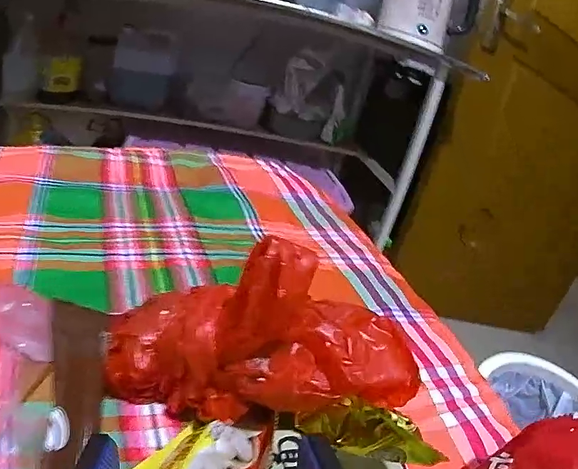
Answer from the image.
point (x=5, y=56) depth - 874 millimetres.
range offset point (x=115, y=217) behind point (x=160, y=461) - 167 millimetres.
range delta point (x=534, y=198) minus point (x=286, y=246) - 1062 millimetres.
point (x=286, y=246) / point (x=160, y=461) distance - 82 millimetres.
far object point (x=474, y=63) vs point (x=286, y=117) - Point (x=286, y=117).
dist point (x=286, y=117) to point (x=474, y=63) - 514 millimetres.
